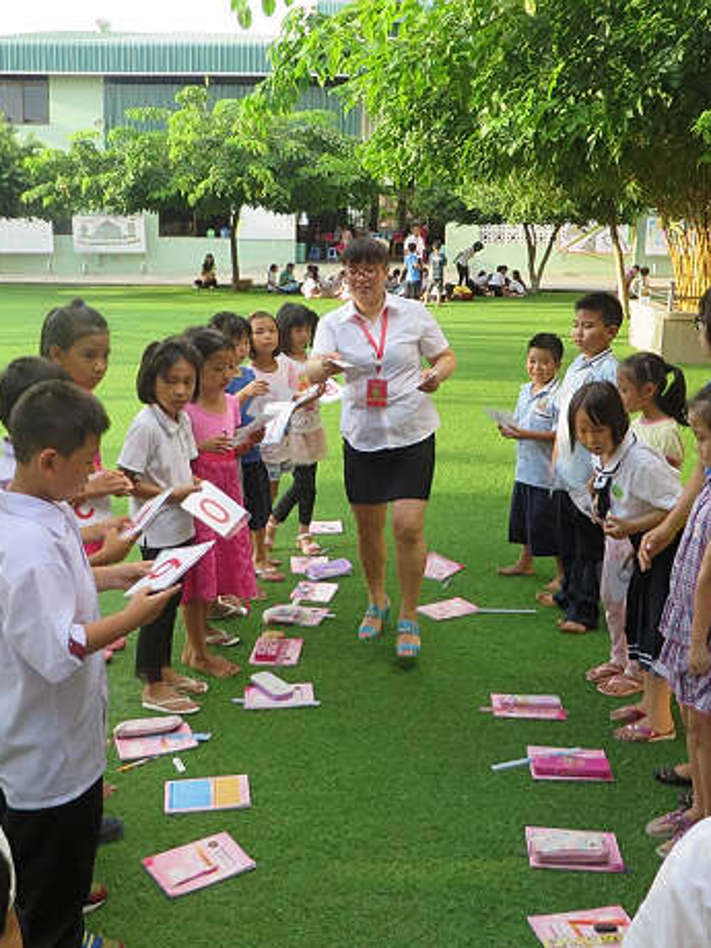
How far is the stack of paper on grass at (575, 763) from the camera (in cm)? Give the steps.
Opposite edges: (528, 763), (611, 766)
Physical size ≈ 29.6 cm
Size in pixels = √((611 - 528)² + (766 - 763)²) = 83 px
Focal length ≈ 1100 px
Depth = focal length × physical size / size in pixels = 1100 × 29.6 / 83 = 392.3 cm
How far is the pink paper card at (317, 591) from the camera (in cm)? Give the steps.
Opposite edges: (292, 591), (336, 593)
Physical size ≈ 23.7 cm
Size in pixels = √((336 - 292)² + (593 - 591)²) = 44 px
Depth = focal length × physical size / size in pixels = 1100 × 23.7 / 44 = 592.5 cm
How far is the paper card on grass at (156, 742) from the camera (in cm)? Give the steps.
Opposite edges: (115, 752), (197, 735)
Physical size ≈ 31.5 cm
Size in pixels = √((197 - 115)² + (752 - 735)²) = 84 px
Depth = focal length × physical size / size in pixels = 1100 × 31.5 / 84 = 412.5 cm
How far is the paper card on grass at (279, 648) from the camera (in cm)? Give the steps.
Opposite edges: (251, 651), (302, 650)
Physical size ≈ 23.4 cm
Size in pixels = √((302 - 251)² + (651 - 650)²) = 51 px
Depth = focal length × physical size / size in pixels = 1100 × 23.4 / 51 = 504.7 cm
